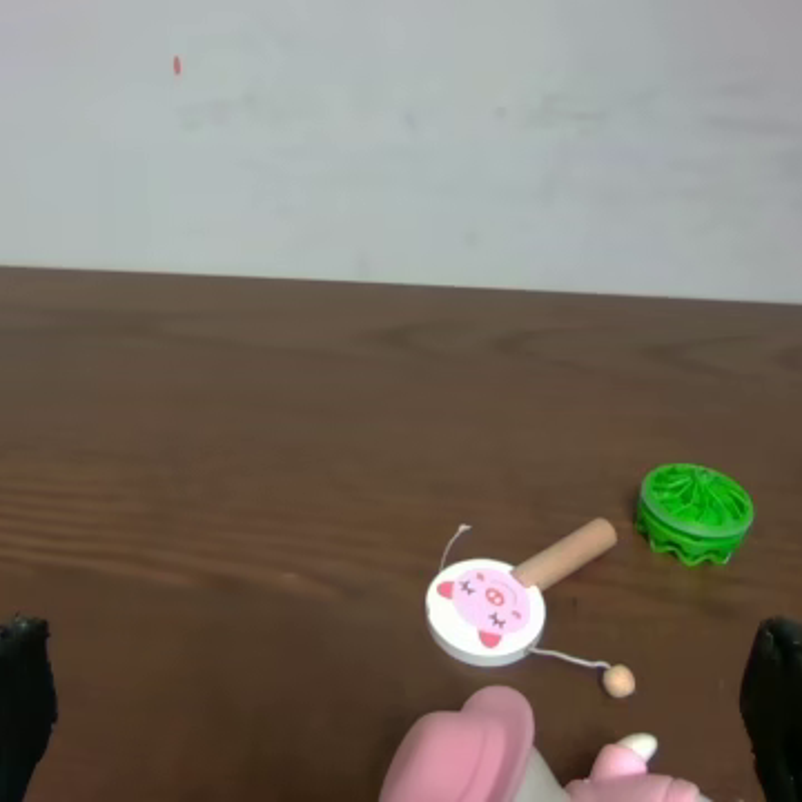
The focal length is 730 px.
**Give the fingertip-relative position of the pink toy @ (x=464, y=760), gripper frame. (Unit: centimetres)**
2.1 cm right, then 10.6 cm down, then 6.6 cm forward.

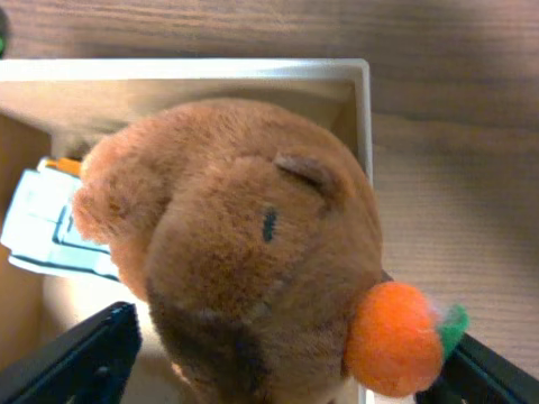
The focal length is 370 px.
**Give the fingertip-relative position of the plush, gripper frame. (Unit: centimetres)**
1.1 cm left, then 3.3 cm up, then 1.0 cm forward.

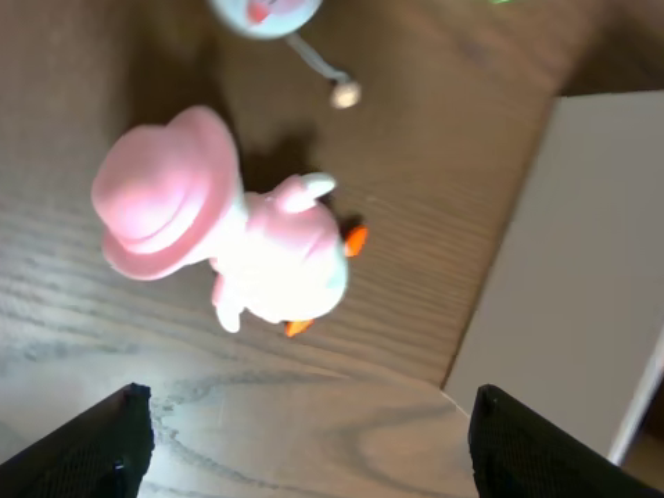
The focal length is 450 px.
**Give the fingertip-relative position of the pink toy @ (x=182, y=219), gripper frame. (Unit: centimetres)**
4.0 cm left, then 1.5 cm up, then 6.9 cm forward.

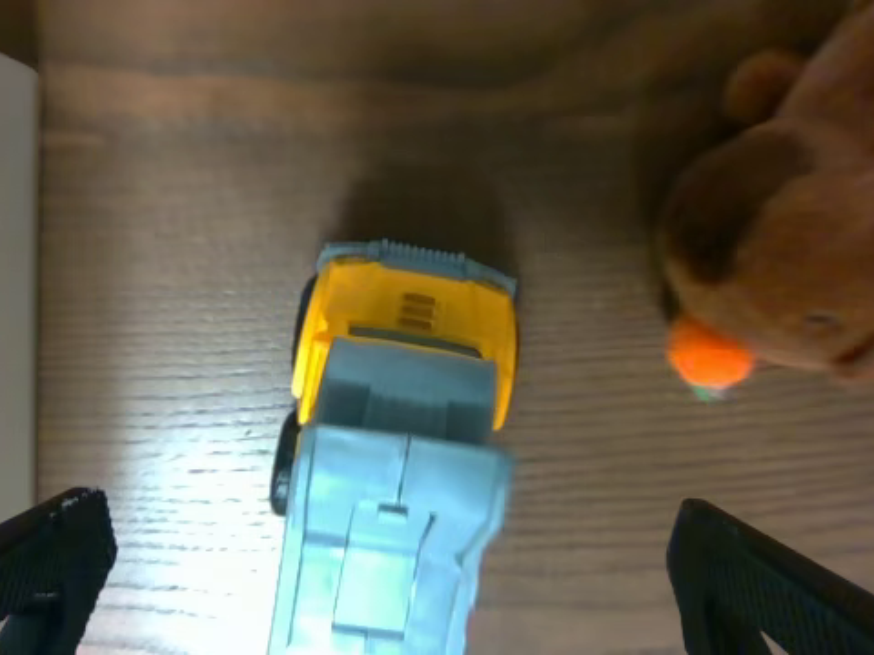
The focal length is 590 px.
**Give the fingertip-relative position of the plush, gripper frame. (Unit: centimetres)**
9.6 cm right, then 3.5 cm up, then 5.6 cm forward.

